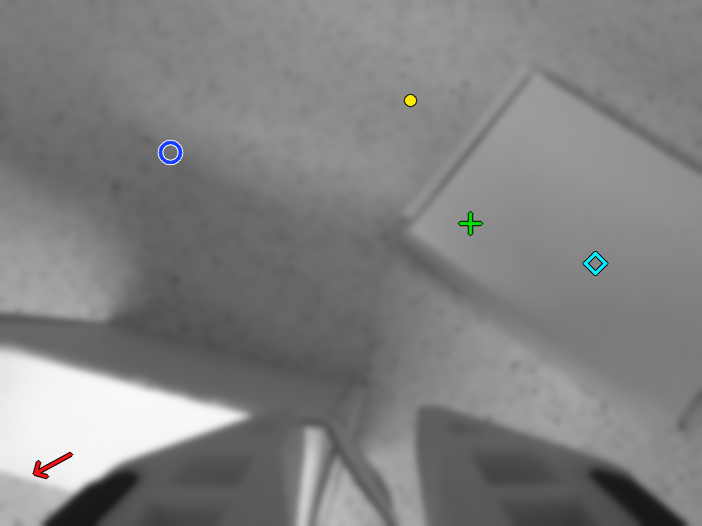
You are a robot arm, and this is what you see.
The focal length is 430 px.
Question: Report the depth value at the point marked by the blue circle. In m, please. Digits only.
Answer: 0.263

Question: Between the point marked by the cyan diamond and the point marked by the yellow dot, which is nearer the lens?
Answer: point marked by the cyan diamond

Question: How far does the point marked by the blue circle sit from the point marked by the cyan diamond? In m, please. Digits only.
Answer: 0.242

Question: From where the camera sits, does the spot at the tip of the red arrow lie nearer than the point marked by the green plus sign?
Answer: yes

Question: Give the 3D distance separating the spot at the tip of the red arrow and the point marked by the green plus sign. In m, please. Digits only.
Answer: 0.194

